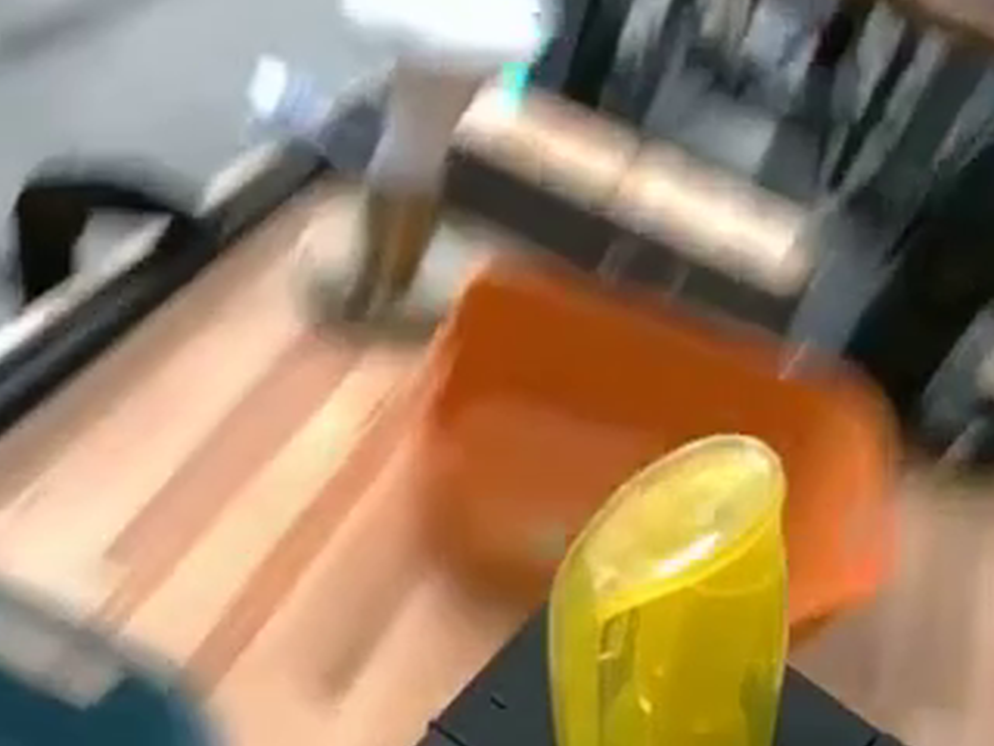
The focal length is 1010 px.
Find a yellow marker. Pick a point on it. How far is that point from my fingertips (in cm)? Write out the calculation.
Where the fingertips would meet: pixel (640, 658), depth: about 11.0 cm
Yellow marker: pixel (669, 688), depth: about 6.5 cm
Forward = object depth - fingertip depth = 6.5 - 11.0 = -4.5 cm
Right of the fingertips: about -0.2 cm
Down from the fingertips: about -0.6 cm
Total distance = sqrt(forward^2 + right^2 + down^2) = sqrt((-4.5)^2 + (-0.2)^2 + (-0.6)^2) = 4.5 cm
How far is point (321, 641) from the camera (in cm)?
40.0
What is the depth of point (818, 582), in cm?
41.5
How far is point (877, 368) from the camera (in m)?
0.590
